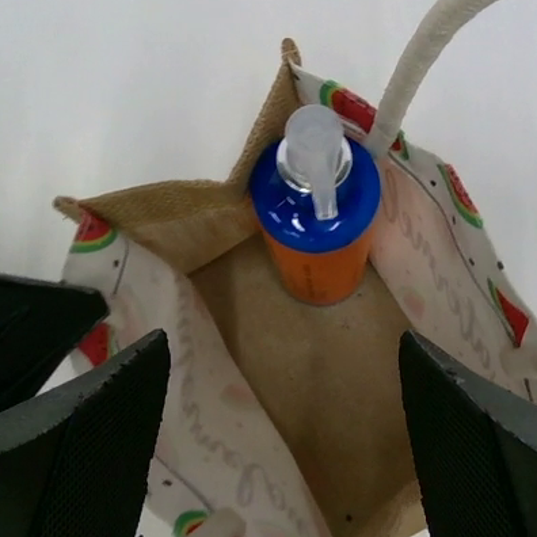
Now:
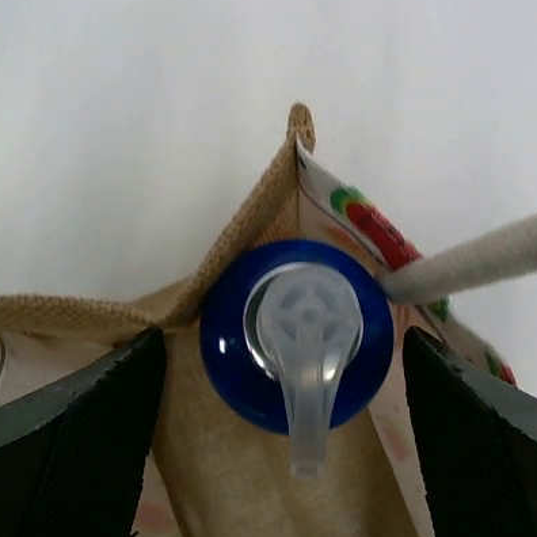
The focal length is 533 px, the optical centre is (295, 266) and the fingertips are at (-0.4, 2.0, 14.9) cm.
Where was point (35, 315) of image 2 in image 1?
[145, 204]
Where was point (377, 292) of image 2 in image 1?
[363, 151]
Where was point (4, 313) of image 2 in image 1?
[127, 205]
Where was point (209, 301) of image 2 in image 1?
[253, 180]
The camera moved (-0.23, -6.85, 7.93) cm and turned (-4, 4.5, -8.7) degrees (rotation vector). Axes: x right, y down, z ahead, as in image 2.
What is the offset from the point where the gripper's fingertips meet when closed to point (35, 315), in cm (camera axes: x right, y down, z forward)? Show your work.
Match in image 1: (145, 204)
Lens distortion: small
Without the rotation = (145, 204) rotated by (4, -4.5, 8.7) degrees = (111, 138)
Parallax in y = 138 - 315 = -177 px
Pixels from centre = 138 - 266 = -128 px
Depth = (focal length · move down - pixels from centre · move ahead) / parallax = (533 · (-6.85) - (-128) · 7.93) / (-177) = (-3651.05 - (-1015.04)) / (-177) = -2636.01 / (-177) = 14.9 cm
Right of the camera = (x - centre x) · depth / focal length = (35 - 295) · 14.9 / 533 = -7.3 cm
Down from the camera = (y - centre y) · depth / focal length = (315 - 266) · 14.9 / 533 = 1.4 cm
From the fingertips = (right, down, depth) - fingertips = (-7.3, 1.4, 14.9) - (-0.4, 2.0, 14.9) = (-6.9, -0.6, 0.0) cm
Between the fingers? no
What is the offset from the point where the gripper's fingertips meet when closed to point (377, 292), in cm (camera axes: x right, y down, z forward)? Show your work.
Match in image 1: (363, 151)
Lens distortion: small
Without the rotation = (363, 151) rotated by (4, -4.5, 8.7) degrees = (341, 121)
Parallax in y = 121 - 292 = -171 px
Pixels from centre = 121 - 266 = -145 px
Depth = (focal length · move down - pixels from centre · move ahead) / parallax = (533 · (-6.85) - (-145) · 7.93) / (-171) = (-3651.05 - (-1149.85)) / (-171) = -2501.2 / (-171) = 14.6 cm
Right of the camera = (x - centre x) · depth / focal length = (377 - 295) · 14.6 / 533 = 2.2 cm
Down from the camera = (y - centre y) · depth / focal length = (292 - 266) · 14.6 / 533 = 0.7 cm
From the fingertips = (right, down, depth) - fingertips = (2.2, 0.7, 14.6) - (-0.4, 2.0, 14.9) = (2.6, -1.3, -0.3) cm
Between the fingers? maybe
